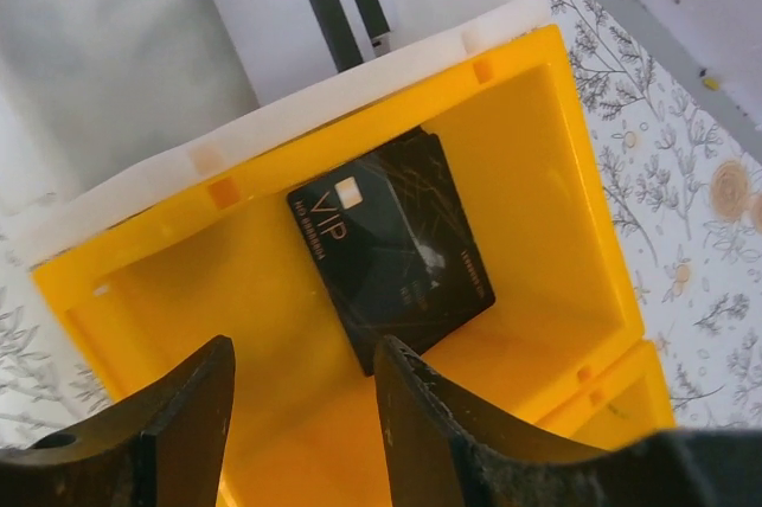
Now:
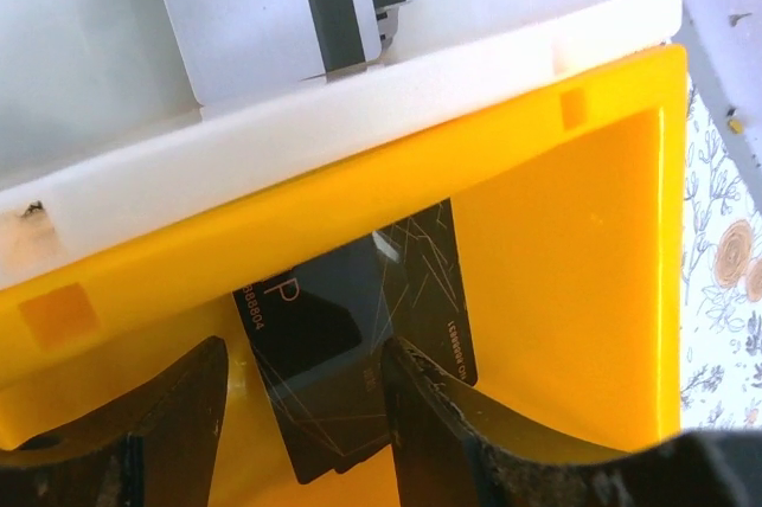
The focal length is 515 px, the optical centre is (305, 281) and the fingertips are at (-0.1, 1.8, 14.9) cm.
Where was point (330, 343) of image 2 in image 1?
[375, 268]
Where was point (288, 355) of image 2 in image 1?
[346, 278]
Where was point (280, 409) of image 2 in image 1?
[345, 318]
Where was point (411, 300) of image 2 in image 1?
[429, 234]
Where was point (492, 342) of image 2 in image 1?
[502, 268]
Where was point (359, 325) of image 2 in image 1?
[394, 255]
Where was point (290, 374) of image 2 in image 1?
[349, 292]
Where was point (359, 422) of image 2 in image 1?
[404, 328]
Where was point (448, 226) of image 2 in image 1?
[447, 180]
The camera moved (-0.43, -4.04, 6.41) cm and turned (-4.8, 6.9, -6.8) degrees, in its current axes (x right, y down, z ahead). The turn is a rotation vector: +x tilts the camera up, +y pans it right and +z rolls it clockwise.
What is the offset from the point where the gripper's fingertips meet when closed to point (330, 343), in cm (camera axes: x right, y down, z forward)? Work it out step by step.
In image 1: (375, 268)
Lens distortion: small
With the camera's turn undone = (375, 268) rotated by (4.8, -6.9, 6.8) degrees = (316, 230)
Parallax in y = 230 - 343 = -113 px
Pixels from centre = 230 - 281 = -51 px
Depth = (focal length * move down - pixels from centre * move ahead) / parallax = (515 * (-4.04) - (-51) * 6.41) / (-113) = (-2080.6 - (-326.91)) / (-113) = -1753.69 / (-113) = 15.5 cm
Right of the camera = (x - centre x) * depth / focal length = (330 - 305) * 15.5 / 515 = 0.8 cm
Down from the camera = (y - centre y) * depth / focal length = (343 - 281) * 15.5 / 515 = 1.9 cm
From the fingertips = (right, down, depth) - fingertips = (0.8, 1.9, 15.5) - (-0.1, 1.8, 14.9) = (0.9, 0.1, 0.6) cm
Between the fingers? yes
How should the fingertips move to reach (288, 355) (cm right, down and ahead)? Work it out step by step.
In image 1: (346, 278)
Lens distortion: small
With the camera's turn undone = (346, 278) rotated by (4.8, -6.9, 6.8) degrees = (287, 236)
Parallax in y = 236 - 355 = -119 px
Pixels from centre = 236 - 281 = -45 px
Depth = (focal length * move down - pixels from centre * move ahead) / parallax = (515 * (-4.04) - (-45) * 6.41) / (-119) = (-2080.6 - (-288.45)) / (-119) = -1792.15 / (-119) = 15.1 cm
Right of the camera = (x - centre x) * depth / focal length = (288 - 305) * 15.1 / 515 = -0.5 cm
Down from the camera = (y - centre y) * depth / focal length = (355 - 281) * 15.1 / 515 = 2.2 cm
From the fingertips = (right, down, depth) - fingertips = (-0.5, 2.2, 15.1) - (-0.1, 1.8, 14.9) = (-0.4, 0.4, 0.2) cm
Between the fingers? yes
